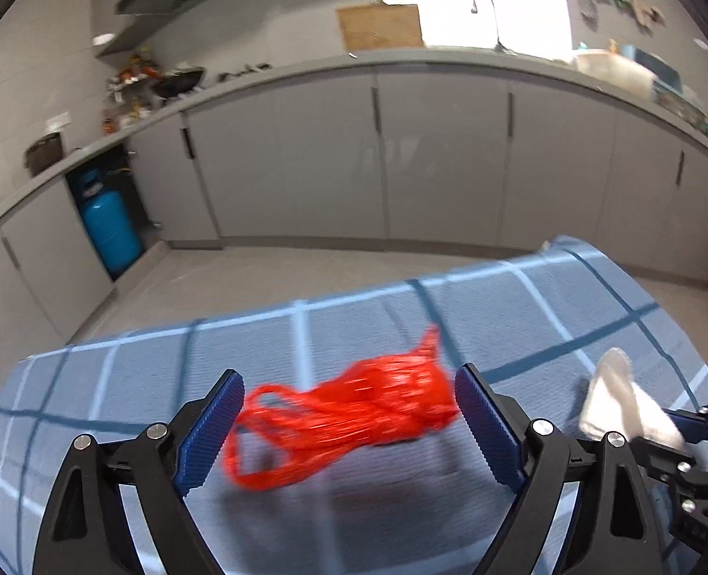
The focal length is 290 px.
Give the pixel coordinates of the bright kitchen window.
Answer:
[473,12]

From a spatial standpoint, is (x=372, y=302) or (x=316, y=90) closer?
(x=372, y=302)

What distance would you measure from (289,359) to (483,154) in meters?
0.911

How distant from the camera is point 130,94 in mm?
1223

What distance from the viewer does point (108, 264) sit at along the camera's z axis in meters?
1.166

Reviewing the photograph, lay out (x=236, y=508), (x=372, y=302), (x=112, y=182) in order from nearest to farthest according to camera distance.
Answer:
1. (x=236, y=508)
2. (x=372, y=302)
3. (x=112, y=182)

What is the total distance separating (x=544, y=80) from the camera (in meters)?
0.589

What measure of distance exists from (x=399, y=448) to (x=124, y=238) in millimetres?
1696

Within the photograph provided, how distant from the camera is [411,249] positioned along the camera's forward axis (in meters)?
1.147

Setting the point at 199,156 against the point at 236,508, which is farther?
the point at 199,156

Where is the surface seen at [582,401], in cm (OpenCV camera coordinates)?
(15.9, 7.8, 14.7)

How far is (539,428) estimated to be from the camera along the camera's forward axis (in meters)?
0.065

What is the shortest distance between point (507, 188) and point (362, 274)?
0.625 metres

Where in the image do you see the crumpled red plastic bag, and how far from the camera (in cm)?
(350, 412), 14.2 cm

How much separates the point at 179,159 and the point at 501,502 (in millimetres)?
1469

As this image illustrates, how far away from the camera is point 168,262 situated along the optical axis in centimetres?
140.1

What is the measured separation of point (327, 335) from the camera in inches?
8.74

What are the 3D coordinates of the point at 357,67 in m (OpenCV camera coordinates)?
(0.015, -0.688, 0.733)

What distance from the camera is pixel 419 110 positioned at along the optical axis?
2.580 ft
